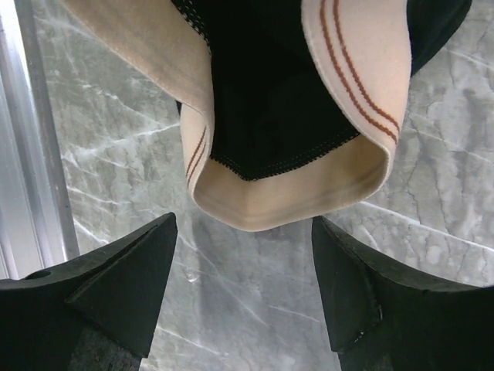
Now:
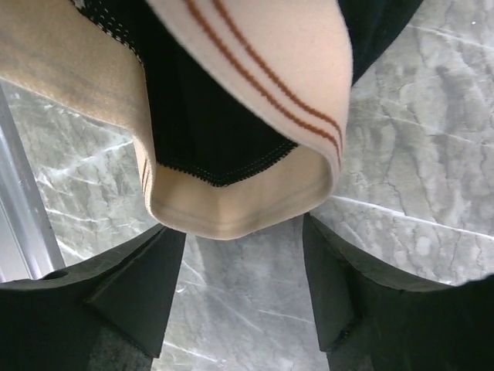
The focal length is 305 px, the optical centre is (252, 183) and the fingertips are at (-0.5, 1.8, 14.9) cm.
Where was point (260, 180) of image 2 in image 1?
[291, 178]
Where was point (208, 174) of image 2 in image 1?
[239, 167]
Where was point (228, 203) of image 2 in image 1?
[256, 197]
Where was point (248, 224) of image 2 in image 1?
[276, 218]
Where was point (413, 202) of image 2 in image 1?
[429, 212]
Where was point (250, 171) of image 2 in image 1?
[282, 168]
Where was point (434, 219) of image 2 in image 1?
[446, 230]
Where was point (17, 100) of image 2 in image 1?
[55, 76]
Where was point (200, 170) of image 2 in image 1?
[232, 162]
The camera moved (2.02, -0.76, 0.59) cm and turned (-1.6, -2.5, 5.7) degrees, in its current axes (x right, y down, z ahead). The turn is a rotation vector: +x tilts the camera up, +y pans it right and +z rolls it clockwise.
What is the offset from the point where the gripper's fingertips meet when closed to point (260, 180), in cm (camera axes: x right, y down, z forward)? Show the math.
Same point in image 1: (291, 178)
Lens distortion: small
With the camera's turn undone = (291, 178) rotated by (1.6, 2.5, -5.7) degrees = (304, 165)
Parallax in x = 304 - 260 = 44 px
Pixels from centre = 304 - 252 = 52 px
Depth = (focal length × move right - pixels from centre × move ahead) / parallax = (305 × 2.02 - 52 × 0.59) / 44 = (616.1 - 30.68) / 44 = 585.42 / 44 = 13.3 cm
Right of the camera = (x - centre x) × depth / focal length = (260 - 252) × 13.3 / 305 = 0.3 cm
Down from the camera = (y - centre y) × depth / focal length = (180 - 183) × 13.3 / 305 = -0.1 cm
From the fingertips = (right, down, depth) - fingertips = (0.3, -0.1, 13.3) - (-0.5, 1.8, 14.9) = (0.8, -1.9, -1.6) cm
Between the fingers? no
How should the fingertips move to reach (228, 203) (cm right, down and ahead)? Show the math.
Same point in image 1: (256, 197)
Lens distortion: small
With the camera's turn undone = (256, 197) rotated by (1.6, 2.5, -5.7) degrees = (270, 187)
Parallax in x = 270 - 228 = 42 px
Pixels from centre = 270 - 252 = 18 px
Depth = (focal length × move right - pixels from centre × move ahead) / parallax = (305 × 2.02 - 18 × 0.59) / 42 = (616.1 - 10.62) / 42 = 605.48 / 42 = 14.4 cm
Right of the camera = (x - centre x) × depth / focal length = (228 - 252) × 14.4 / 305 = -1.1 cm
Down from the camera = (y - centre y) × depth / focal length = (203 - 183) × 14.4 / 305 = 0.9 cm
From the fingertips = (right, down, depth) - fingertips = (-1.1, 0.9, 14.4) - (-0.5, 1.8, 14.9) = (-0.6, -0.9, -0.5) cm
Between the fingers? yes
